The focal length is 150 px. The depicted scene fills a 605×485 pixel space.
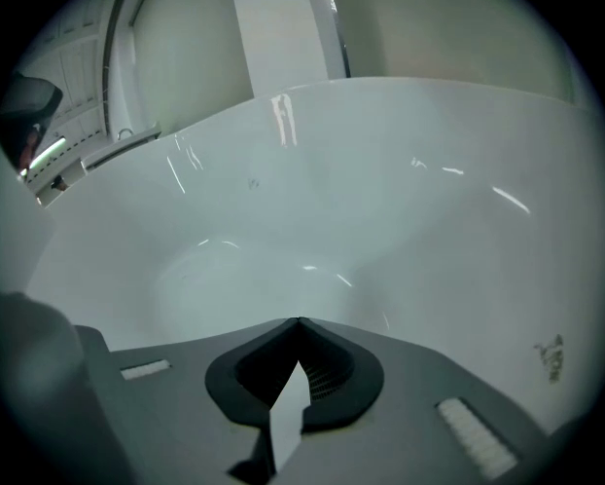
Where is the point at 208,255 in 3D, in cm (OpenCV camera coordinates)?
(-35.8, 5.0, 50.1)

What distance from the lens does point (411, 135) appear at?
0.16 meters

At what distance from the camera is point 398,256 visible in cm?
23.5

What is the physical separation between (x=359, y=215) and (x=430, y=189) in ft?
0.42

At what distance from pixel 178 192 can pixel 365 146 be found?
0.71 meters

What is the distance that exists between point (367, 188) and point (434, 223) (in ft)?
0.41

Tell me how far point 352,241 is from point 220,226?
47.3 centimetres

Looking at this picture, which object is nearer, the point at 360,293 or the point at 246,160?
the point at 360,293

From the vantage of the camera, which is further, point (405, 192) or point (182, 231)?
point (182, 231)

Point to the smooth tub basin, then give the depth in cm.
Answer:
[280,226], 39.0 cm

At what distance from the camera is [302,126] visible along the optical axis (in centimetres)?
25.0

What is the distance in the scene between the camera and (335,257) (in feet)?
1.11

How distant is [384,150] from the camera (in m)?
0.20

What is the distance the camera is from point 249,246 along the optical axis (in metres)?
0.47

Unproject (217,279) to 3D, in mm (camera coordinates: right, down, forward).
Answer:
(-272, 120, 422)

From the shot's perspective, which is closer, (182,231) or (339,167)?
(339,167)

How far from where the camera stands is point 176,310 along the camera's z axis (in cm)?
36.6

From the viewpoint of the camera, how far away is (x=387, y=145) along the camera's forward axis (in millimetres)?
190
